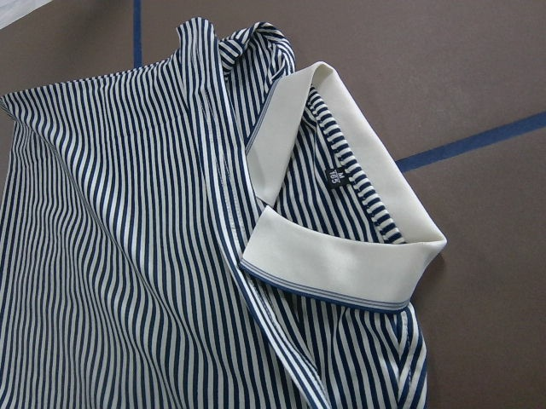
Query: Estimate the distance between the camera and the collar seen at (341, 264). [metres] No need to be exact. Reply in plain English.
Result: Somewhere near 0.24 m.
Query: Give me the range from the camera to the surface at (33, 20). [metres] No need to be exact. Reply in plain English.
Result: It's roughly 0.52 m from the lens.
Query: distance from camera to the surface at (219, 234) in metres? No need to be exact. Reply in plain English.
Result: Roughly 0.27 m from the viewpoint.
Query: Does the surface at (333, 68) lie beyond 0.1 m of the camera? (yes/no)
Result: Yes.
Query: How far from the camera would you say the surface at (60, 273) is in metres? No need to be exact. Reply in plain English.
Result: Around 0.33 m.
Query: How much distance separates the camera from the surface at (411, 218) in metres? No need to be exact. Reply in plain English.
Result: I'd say 0.24 m.
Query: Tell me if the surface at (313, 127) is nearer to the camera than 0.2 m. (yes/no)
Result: No.
